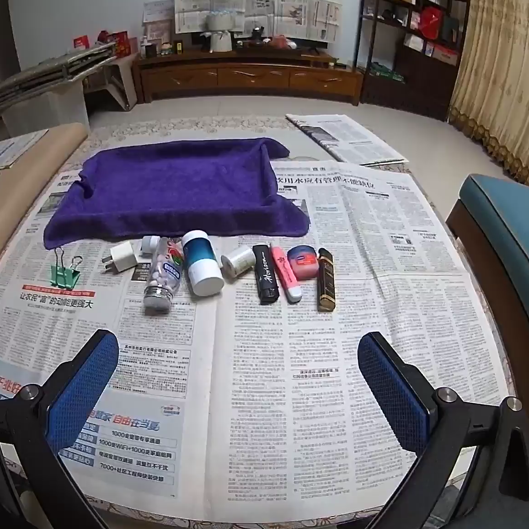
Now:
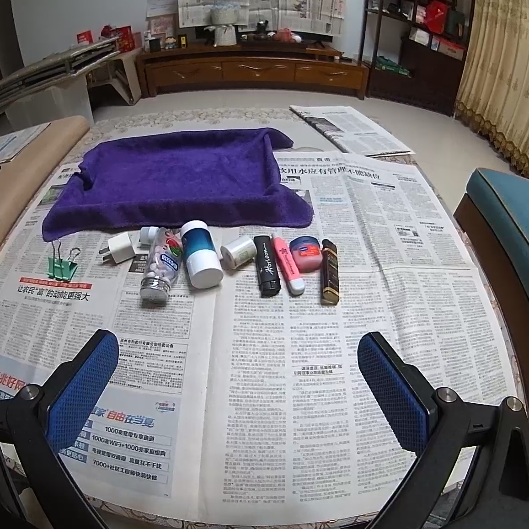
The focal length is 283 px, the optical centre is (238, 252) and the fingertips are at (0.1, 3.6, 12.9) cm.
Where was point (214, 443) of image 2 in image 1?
[218, 444]
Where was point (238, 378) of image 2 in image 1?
[240, 382]
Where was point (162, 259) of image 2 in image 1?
[164, 268]
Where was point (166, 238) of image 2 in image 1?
[168, 247]
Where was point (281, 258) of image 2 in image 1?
[279, 266]
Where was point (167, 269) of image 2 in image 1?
[169, 278]
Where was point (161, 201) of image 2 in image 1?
[162, 211]
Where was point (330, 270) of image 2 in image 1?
[326, 278]
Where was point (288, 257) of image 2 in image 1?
[286, 265]
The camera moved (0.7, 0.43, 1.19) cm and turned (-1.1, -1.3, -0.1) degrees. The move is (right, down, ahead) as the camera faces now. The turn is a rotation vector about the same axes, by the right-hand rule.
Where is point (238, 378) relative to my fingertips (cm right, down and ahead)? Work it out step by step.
In image 1: (240, 382)
Lens distortion: small
With the camera's turn undone = (240, 382) rotated by (1.1, 1.3, 0.1) degrees = (246, 376)
Parallax in x = 246 - 238 = 8 px, too small to triangulate
Depth: about 24.2 cm
Right of the camera: about 0.0 cm
Down from the camera: about 11.6 cm
From the fingertips = (right, down, depth) - fingertips = (0.0, 11.6, 24.2) - (0.1, 3.6, 12.9) = (-0.1, 8.0, 11.3) cm
Between the fingers? no
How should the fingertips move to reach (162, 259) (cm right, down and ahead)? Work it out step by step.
In image 1: (164, 268)
Lens distortion: small
With the camera's turn undone = (164, 268) rotated by (1.1, 1.3, 0.1) degrees = (171, 262)
Parallax in x = 171 - 162 = 9 px, too small to triangulate
Depth: about 29.4 cm
Right of the camera: about -8.1 cm
Down from the camera: about 0.8 cm
From the fingertips = (right, down, depth) - fingertips = (-8.1, 0.8, 29.4) - (0.1, 3.6, 12.9) = (-8.2, -2.8, 16.5) cm
Between the fingers? no
